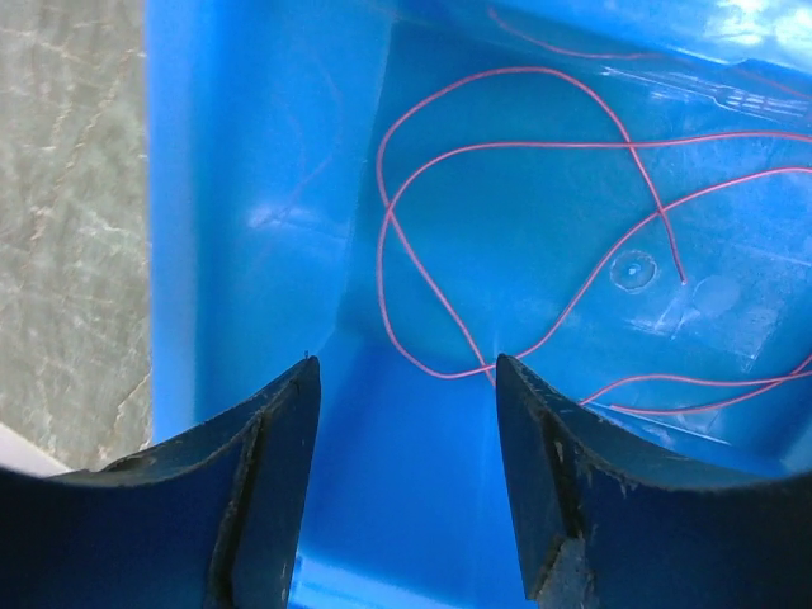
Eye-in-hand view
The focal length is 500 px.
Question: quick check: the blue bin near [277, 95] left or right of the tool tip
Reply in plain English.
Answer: Left for the blue bin near [277, 95].

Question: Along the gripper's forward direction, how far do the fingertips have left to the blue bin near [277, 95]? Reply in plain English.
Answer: 2.3 cm from the fingertips.

